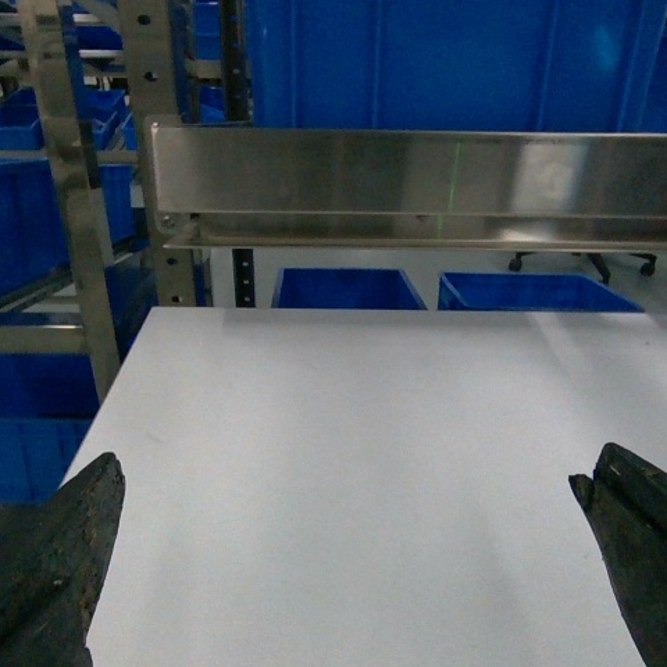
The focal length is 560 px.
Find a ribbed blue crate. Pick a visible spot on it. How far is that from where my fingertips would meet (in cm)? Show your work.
Where the fingertips would meet: pixel (359, 473), depth ~ 10.0 cm
Ribbed blue crate: pixel (552, 66), depth ~ 43.8 cm
Forward = object depth - fingertip depth = 43.8 - 10.0 = 33.8 cm
Right of the fingertips ~ 18.1 cm
Down from the fingertips ~ -24.3 cm
Distance = sqrt(forward**2 + right**2 + down**2) = sqrt(33.8**2 + 18.1**2 + (-24.3)**2) = 45.4 cm
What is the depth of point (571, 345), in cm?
52.8
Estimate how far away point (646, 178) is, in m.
0.468
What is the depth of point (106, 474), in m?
0.091
